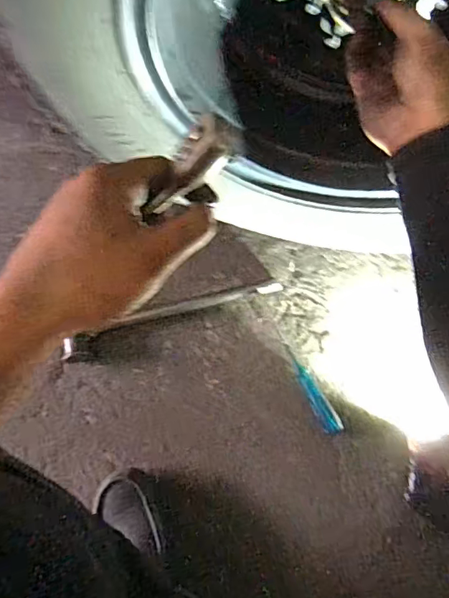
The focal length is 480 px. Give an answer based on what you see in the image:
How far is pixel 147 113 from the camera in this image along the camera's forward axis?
48.3 cm

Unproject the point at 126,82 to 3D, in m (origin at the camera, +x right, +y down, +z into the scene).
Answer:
(-0.092, -0.203, 0.451)

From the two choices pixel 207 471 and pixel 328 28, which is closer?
pixel 328 28

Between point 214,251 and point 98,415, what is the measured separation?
321 millimetres

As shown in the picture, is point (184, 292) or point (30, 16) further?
point (184, 292)

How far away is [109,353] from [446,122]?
61.3cm

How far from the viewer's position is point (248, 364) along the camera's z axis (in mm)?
783

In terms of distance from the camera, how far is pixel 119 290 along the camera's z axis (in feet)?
0.93

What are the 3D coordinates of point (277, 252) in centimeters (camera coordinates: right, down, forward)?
(9.1, -7.9, 81.5)

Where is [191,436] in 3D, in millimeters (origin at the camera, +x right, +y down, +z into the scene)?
(-50, 213, 766)

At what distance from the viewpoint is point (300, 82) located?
1.827ft

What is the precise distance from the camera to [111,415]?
78.3 centimetres

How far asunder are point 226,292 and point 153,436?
25.2 centimetres

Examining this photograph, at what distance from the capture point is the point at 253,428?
770 mm

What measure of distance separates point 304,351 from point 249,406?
12.4 centimetres

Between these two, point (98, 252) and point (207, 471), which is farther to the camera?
point (207, 471)

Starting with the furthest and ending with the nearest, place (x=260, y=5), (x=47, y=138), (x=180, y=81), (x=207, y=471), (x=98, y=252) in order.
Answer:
(x=47, y=138), (x=207, y=471), (x=260, y=5), (x=180, y=81), (x=98, y=252)

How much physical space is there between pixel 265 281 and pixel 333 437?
0.885ft

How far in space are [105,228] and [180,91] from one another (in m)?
0.26

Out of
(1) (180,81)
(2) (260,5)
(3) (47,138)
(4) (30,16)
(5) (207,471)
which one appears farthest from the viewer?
(3) (47,138)

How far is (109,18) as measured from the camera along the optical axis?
1.255 feet

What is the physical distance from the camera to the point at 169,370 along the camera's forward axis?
78.9 centimetres

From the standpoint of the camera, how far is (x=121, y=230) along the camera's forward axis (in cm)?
29.1
